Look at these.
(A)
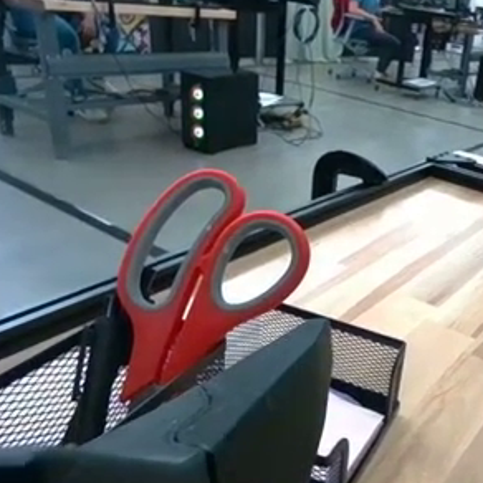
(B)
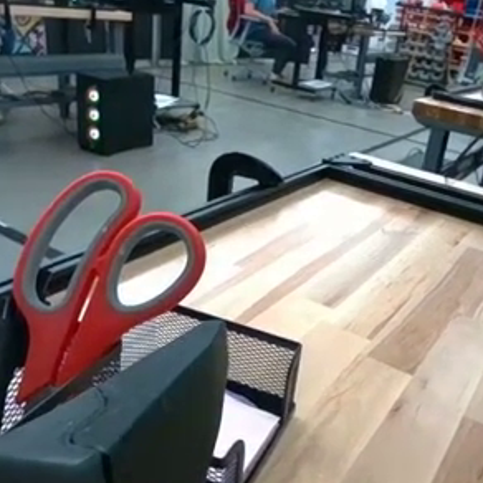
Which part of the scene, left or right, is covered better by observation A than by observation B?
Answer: Left
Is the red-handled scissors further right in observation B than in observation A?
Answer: No
